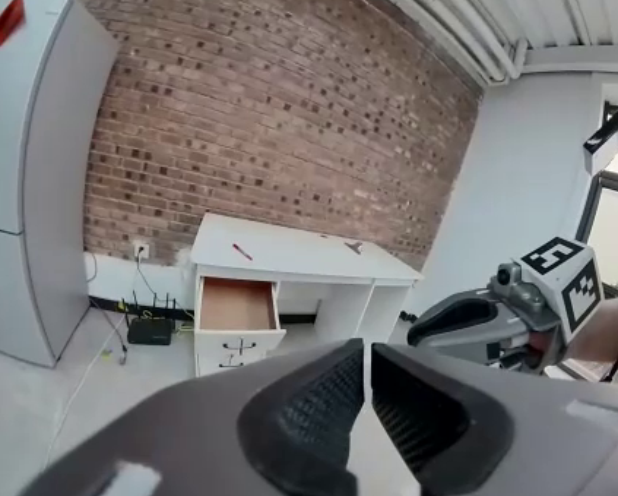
In this image, which is closer: the drawer located at column 238, row 303 or pixel column 460, row 62? Answer: The drawer located at column 238, row 303
Find the depth of pixel column 311, row 98. Measure in metres. Answer: 1.23 metres
Tell me which of the desk located at column 294, row 256 and pixel column 238, row 220 sits nearer to the lens. Answer: The desk located at column 294, row 256
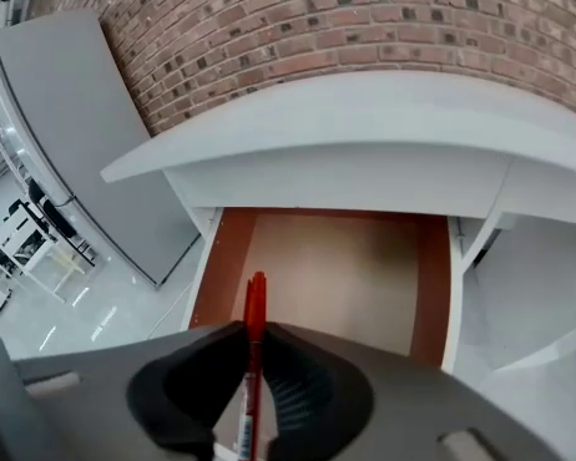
In this image, which is closer: pixel column 106, row 287 or the open drawer located at column 348, row 267? Answer: The open drawer located at column 348, row 267
Find the depth of pixel column 131, row 283. Measure in metres. Answer: 0.99 metres
Tell me which of pixel column 116, row 170 and pixel column 166, row 289 sits nearer to the lens. Answer: Pixel column 116, row 170
